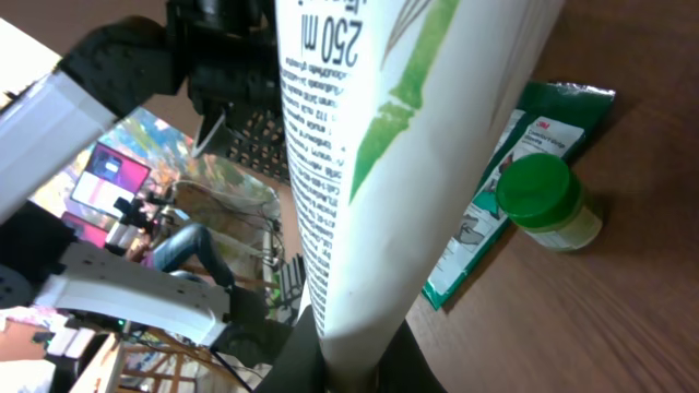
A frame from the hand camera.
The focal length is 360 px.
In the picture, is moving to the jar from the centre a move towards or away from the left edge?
Away from.

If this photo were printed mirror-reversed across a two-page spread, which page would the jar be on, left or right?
Left.

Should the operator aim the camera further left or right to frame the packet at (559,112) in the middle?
Right.

